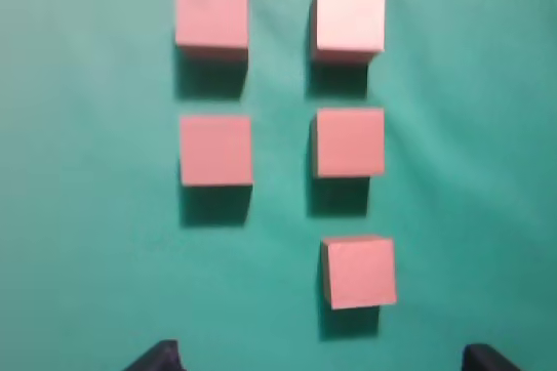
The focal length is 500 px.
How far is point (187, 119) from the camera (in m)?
0.213
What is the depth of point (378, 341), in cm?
25.7
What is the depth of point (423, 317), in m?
0.259
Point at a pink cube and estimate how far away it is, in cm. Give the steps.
Position in the image: (358, 265)
Opposite edges: (356, 237), (361, 307)
Apparent size = √((361 - 356)² + (307 - 237)²) = 70 px
Physical size ≈ 3.1 cm
Depth = focal length × physical size / apparent size = 500 × 3.1 / 70 = 22.1 cm
